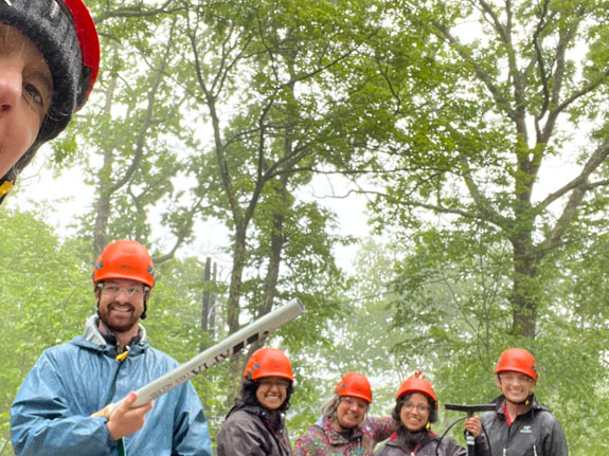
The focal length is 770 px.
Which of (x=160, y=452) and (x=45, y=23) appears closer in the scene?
(x=45, y=23)

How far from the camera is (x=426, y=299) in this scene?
17001 millimetres

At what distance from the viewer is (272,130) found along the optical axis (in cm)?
1769

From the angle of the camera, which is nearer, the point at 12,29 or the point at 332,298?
the point at 12,29

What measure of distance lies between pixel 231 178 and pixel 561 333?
877cm

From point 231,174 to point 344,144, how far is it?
513 cm

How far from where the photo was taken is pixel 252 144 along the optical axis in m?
18.0

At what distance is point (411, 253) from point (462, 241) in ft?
10.8

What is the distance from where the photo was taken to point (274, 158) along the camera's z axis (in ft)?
62.2

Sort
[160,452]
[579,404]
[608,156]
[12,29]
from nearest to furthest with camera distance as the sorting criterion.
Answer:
[12,29], [160,452], [579,404], [608,156]

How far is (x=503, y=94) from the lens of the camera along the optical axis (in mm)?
19240

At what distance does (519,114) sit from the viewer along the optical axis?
19.5 metres

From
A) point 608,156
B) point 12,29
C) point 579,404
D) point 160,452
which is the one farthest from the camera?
point 608,156

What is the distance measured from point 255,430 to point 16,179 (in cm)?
430

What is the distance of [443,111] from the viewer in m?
14.4

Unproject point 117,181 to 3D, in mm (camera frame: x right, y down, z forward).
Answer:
(-5951, -1480, 24297)

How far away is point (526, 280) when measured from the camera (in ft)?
52.6

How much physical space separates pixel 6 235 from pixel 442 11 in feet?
60.1

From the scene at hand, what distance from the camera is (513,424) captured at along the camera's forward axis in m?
6.50

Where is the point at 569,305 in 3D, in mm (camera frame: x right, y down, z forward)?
(8611, 2513, 25601)

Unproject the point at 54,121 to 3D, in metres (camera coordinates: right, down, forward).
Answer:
(-0.49, -0.21, 1.50)

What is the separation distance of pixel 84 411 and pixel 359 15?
10884mm

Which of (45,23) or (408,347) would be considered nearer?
(45,23)
